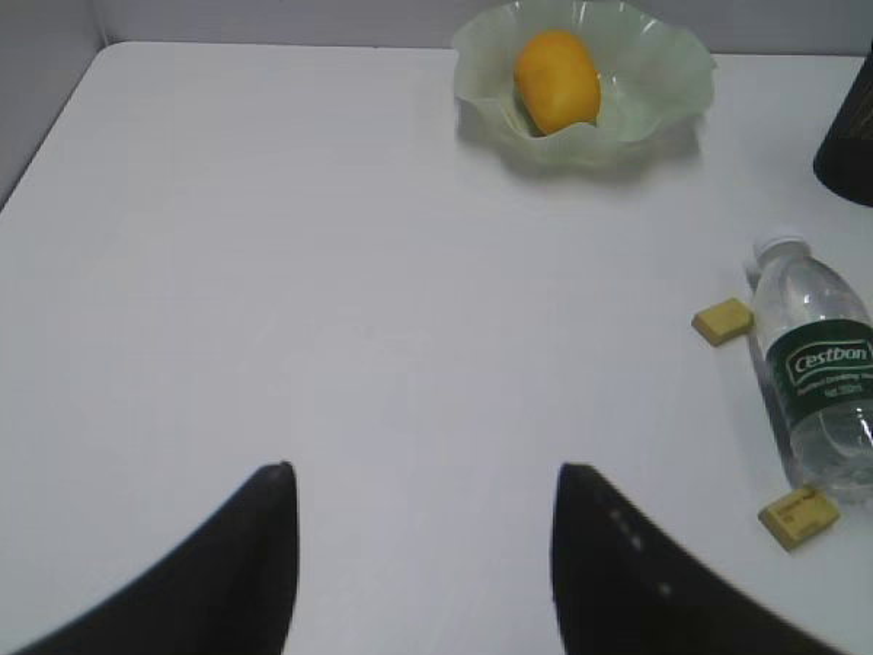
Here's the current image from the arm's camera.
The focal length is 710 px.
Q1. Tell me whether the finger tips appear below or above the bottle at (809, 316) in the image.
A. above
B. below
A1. B

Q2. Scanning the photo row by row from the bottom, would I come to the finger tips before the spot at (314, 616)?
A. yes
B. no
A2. B

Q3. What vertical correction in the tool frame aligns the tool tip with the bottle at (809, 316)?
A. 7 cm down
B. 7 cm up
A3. A

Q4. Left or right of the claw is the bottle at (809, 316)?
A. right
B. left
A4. A

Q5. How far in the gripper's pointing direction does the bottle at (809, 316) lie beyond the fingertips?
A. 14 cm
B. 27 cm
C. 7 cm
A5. B

